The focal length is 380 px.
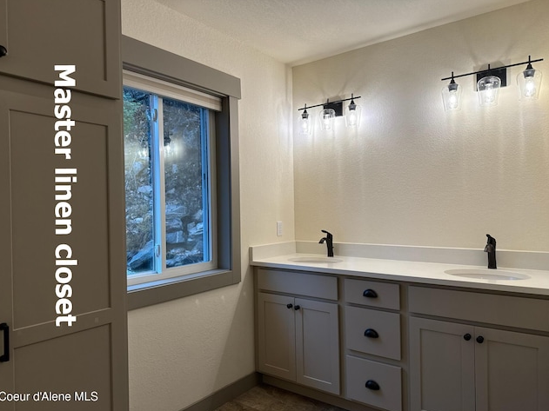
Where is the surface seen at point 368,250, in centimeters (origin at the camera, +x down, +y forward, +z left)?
(33, 281, -69)

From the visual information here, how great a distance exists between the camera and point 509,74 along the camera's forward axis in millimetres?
2294

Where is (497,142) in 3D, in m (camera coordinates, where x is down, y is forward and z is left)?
(-0.38, 2.35, -1.37)

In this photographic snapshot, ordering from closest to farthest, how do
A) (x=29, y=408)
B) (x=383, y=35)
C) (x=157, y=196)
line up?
(x=29, y=408), (x=157, y=196), (x=383, y=35)

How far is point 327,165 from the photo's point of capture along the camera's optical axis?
3028 mm

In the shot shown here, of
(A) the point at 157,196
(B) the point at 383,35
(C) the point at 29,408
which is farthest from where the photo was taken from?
(B) the point at 383,35

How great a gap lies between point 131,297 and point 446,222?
198cm

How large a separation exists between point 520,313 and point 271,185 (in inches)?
71.2

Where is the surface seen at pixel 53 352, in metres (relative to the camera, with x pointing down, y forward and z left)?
(0.48, 1.24, 0.72)

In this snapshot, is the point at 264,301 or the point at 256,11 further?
the point at 264,301

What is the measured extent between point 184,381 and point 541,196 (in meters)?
2.37

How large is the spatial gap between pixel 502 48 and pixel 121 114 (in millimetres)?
2228

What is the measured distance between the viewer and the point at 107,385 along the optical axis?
54.5 inches

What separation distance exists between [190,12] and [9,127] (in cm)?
151

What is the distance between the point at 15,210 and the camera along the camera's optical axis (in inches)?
45.8

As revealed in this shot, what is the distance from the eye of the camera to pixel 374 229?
2809 millimetres

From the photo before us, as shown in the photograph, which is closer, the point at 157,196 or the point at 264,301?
the point at 157,196

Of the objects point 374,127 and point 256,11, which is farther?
point 374,127

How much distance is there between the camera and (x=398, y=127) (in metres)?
2.71

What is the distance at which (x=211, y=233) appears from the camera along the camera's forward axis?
265 cm

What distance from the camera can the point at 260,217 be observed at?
2.89 metres

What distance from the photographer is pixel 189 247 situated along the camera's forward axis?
98.6 inches

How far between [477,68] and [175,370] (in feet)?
8.56
